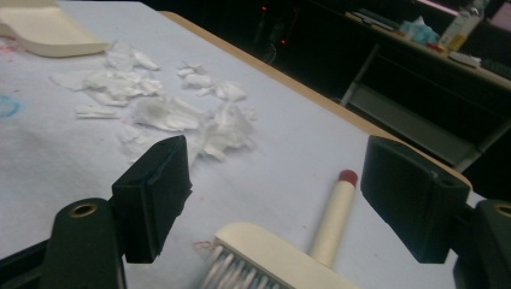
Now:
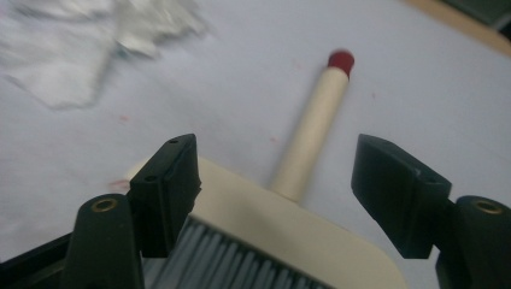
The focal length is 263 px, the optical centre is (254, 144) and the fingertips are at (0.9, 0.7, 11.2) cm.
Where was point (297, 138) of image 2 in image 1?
[324, 226]
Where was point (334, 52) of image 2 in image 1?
[343, 171]
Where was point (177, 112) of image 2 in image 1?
[238, 199]
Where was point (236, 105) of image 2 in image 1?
[278, 199]
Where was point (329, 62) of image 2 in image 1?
[340, 177]
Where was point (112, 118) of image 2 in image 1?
[194, 197]
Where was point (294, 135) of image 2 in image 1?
[321, 224]
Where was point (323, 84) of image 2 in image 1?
[339, 191]
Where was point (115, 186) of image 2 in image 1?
[196, 245]
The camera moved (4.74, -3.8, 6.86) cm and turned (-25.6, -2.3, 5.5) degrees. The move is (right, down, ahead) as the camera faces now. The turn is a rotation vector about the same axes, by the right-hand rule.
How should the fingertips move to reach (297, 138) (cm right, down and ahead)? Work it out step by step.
Same point in image 1: (324, 226)
Lens distortion: small
With the camera's turn undone = (324, 226) rotated by (25.6, 2.3, -5.5) degrees = (335, 99)
Disparity in y = 99 - 138 = -39 px
Pixels from centre = 99 - 144 = -45 px
Depth = (focal length * move down - pixels from centre * move ahead) / disparity = (263 * (-3.8) - (-45) * 6.86) / (-39) = (-999.4 - (-308.7)) / (-39) = -690.7 / (-39) = 17.7 cm
Right of the camera = (x - centre x) * depth / focal length = (297 - 254) * 17.7 / 263 = 2.9 cm
Down from the camera = (y - centre y) * depth / focal length = (138 - 144) * 17.7 / 263 = -0.4 cm
Offset = (right, down, depth) - fingertips = (2.9, -0.4, 17.7) - (0.9, 0.7, 11.2) = (2.0, -1.1, 6.5) cm
Between the fingers? no
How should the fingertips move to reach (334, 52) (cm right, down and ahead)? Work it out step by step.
Same point in image 1: (343, 171)
Lens distortion: small
With the camera's turn undone = (343, 171) rotated by (25.6, 2.3, -5.5) degrees = (358, 39)
Disparity in x = 358 - 334 = 24 px
Pixels from centre = 358 - 254 = 104 px
Depth = (focal length * move right - pixels from centre * move ahead) / disparity = (263 * 4.74 - 104 * 6.86) / 24 = (1246.62 - 713.44) / 24 = 533.18 / 24 = 22.2 cm
Right of the camera = (x - centre x) * depth / focal length = (334 - 254) * 22.2 / 263 = 6.8 cm
Down from the camera = (y - centre y) * depth / focal length = (52 - 144) * 22.2 / 263 = -7.8 cm
Offset = (right, down, depth) - fingertips = (6.8, -7.8, 22.2) - (0.9, 0.7, 11.2) = (5.9, -8.5, 11.0) cm
Between the fingers? no
